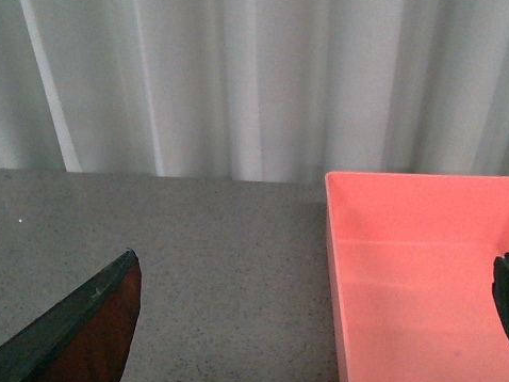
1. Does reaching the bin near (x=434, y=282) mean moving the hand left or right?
Right
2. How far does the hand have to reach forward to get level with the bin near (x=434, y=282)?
Approx. 0.286 m
